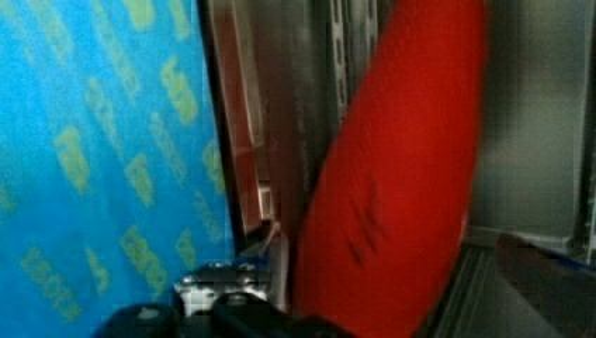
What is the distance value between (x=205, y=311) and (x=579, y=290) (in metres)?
0.102

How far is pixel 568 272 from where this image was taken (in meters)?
0.126

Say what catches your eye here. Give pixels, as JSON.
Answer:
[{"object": "ketchup", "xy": [401, 175]}]

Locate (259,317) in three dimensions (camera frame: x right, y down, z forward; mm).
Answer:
(-10, 33, 95)

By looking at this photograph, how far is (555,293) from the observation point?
0.431 feet

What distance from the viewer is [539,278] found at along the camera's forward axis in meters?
0.140

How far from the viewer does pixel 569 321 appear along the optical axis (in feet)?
0.407

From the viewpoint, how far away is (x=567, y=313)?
12.6 centimetres

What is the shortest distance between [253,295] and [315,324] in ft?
0.085

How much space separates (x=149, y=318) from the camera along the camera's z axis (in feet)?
0.307

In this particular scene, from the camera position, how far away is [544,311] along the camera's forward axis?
137 mm

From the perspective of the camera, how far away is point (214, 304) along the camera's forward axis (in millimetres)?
103

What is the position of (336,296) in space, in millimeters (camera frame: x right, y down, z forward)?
(12, 50, 166)

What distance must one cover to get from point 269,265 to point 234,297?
2.4 centimetres
